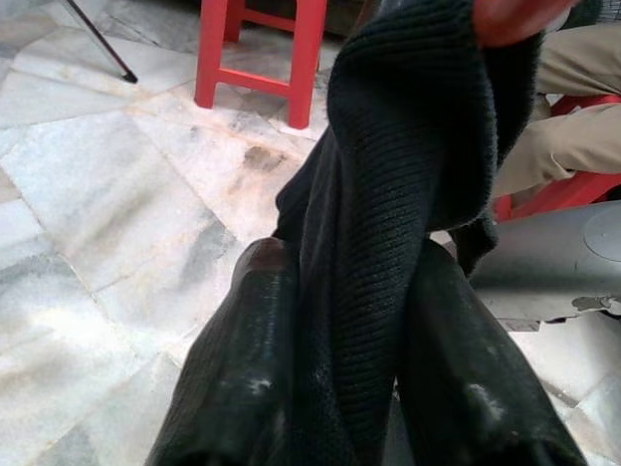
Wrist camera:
From the camera, how far is the spot at pixel (384,271)? Measure in cm. Round it. ~7 cm.
From the camera, how far is the spot at pixel (382,337)? Measure in cm. Round it. ~7 cm.
From the camera, how far is the spot at pixel (277,248)? Measure in cm. Round it. ~8 cm.
From the camera, how far is the spot at pixel (345,310)? Measure in cm. Round it. ~7 cm.
From the camera, how far is the spot at pixel (192,190)? Measure in cm. Round it. ~101 cm.
From the camera, how far is the spot at pixel (43,238)? Measure in cm. Round it. ~88 cm.
Depth reading at the spot at pixel (158,330)? Measure in cm. Round it. ~82 cm.
